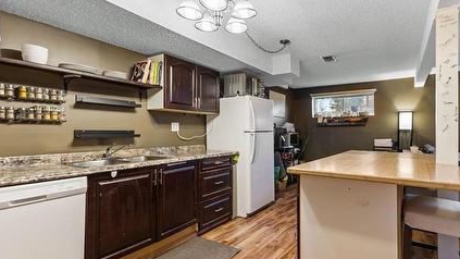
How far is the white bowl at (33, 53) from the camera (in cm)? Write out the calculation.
Endpoints: (21, 51), (48, 55)
Physical size ≈ 20.5 cm
Size in pixels = √((48 - 21)² + (55 - 51)²) = 27 px
Focal length ≈ 240 px
Distance = focal length × physical size / size in pixels = 240 × 20.5 / 27 = 182.2 cm
